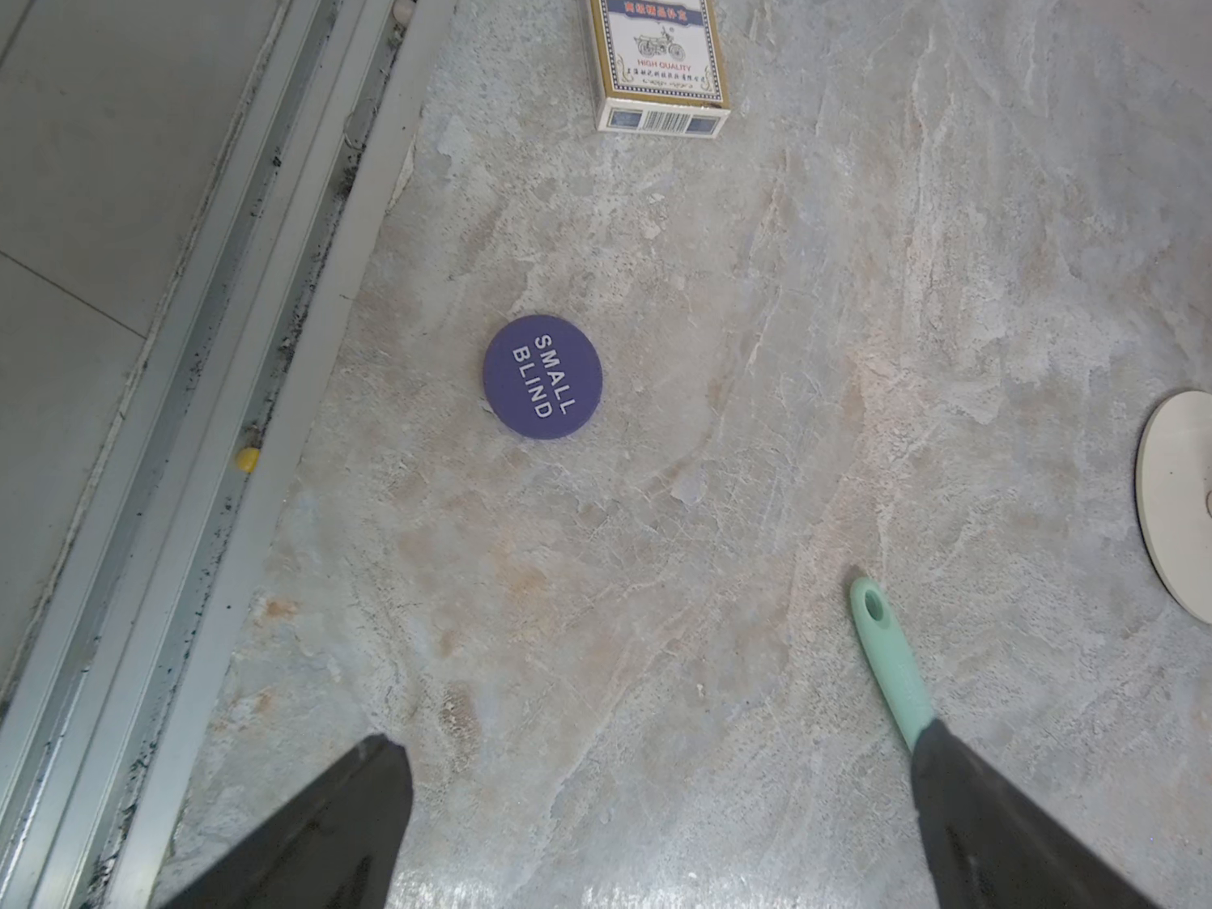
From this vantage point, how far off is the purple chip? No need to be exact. The purple chip lies at roughly 22 cm from the camera.
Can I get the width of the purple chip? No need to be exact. The purple chip is roughly 5 cm across.
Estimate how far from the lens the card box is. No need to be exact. The card box has a depth from the camera of 24 cm.
